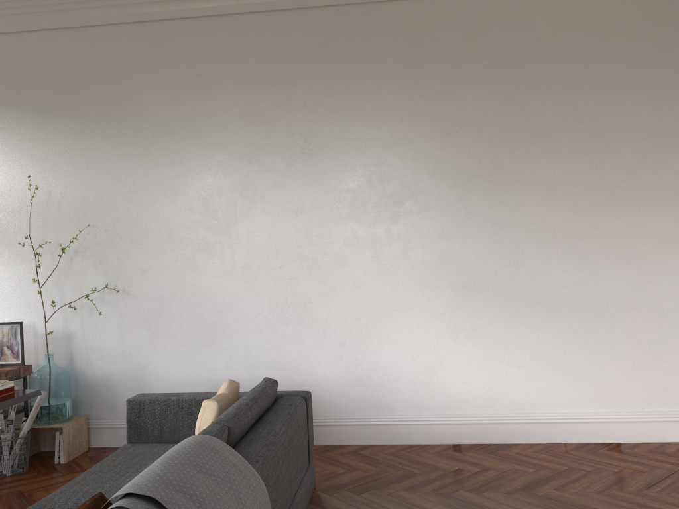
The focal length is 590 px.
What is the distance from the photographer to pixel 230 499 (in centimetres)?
214

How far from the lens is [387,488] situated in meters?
3.89

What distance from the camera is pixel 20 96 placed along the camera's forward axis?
5177mm

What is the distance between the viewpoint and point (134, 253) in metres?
5.08

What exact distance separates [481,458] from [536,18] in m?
3.49

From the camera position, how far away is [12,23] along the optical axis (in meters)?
5.16

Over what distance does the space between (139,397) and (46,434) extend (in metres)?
1.68

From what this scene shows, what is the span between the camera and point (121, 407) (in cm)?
509

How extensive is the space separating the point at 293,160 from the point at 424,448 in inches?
102

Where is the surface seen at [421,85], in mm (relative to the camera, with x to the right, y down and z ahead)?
(673, -1491, 4828)

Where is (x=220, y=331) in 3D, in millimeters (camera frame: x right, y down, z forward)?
(-1013, 542, 5003)

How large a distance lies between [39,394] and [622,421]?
430 cm

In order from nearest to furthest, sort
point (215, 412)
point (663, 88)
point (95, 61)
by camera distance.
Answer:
1. point (215, 412)
2. point (663, 88)
3. point (95, 61)

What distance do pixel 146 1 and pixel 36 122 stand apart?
142 cm

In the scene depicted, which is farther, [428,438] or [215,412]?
[428,438]

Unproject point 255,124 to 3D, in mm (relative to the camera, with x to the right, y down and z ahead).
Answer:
(-709, -1204, 4967)

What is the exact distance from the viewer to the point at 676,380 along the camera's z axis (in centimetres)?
463

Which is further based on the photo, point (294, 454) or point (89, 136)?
point (89, 136)

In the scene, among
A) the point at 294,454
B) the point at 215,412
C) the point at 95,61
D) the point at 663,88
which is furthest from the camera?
the point at 95,61

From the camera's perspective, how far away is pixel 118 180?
5088 mm

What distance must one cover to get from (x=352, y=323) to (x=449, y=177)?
1.44 m

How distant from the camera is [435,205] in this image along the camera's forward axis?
15.8ft
